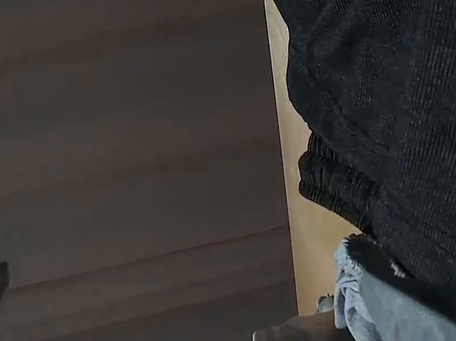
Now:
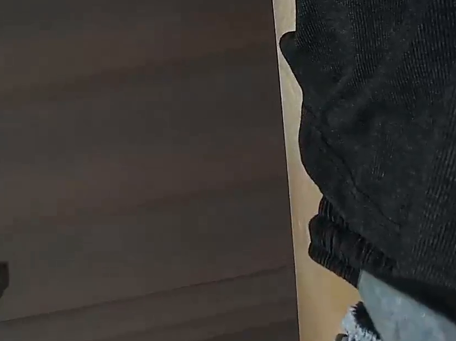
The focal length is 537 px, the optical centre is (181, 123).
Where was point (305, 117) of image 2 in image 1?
[292, 55]
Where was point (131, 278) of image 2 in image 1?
[129, 243]
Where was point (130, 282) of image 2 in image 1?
[129, 247]
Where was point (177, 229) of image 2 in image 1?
[173, 192]
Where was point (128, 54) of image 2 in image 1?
[117, 17]
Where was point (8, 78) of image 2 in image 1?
out of view
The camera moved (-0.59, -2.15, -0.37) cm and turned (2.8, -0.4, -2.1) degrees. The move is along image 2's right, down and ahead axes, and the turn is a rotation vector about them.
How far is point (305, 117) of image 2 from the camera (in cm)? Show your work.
In image 1: (292, 55)
Lens distortion: small
With the camera's turn undone = (292, 55) rotated by (-2.8, 0.4, 2.1) degrees = (297, 86)
Shift in y = 86 - 117 = -31 px
Pixels from centre = 86 - 123 = -37 px
Depth = (focal length * move down - pixels from centre * move ahead) / shift = (537 * (-2.15) - (-37) * (-0.37)) / (-31) = (-1154.55 - 13.69) / (-31) = -1168.24 / (-31) = 37.7 cm
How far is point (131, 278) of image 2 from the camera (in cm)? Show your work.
In image 1: (129, 243)
Lens distortion: small
With the camera's turn undone = (129, 243) rotated by (-2.8, 0.4, 2.1) degrees = (127, 269)
Shift in y = 269 - 278 = -9 px, too small to triangulate
Depth by eye ~ 110.3 cm
